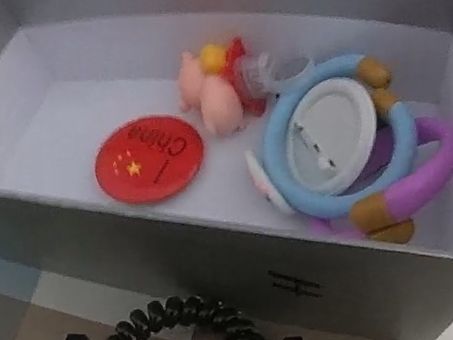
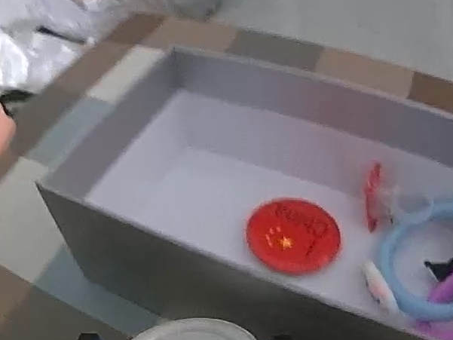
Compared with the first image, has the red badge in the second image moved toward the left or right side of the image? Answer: Right.
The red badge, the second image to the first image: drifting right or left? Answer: Left.
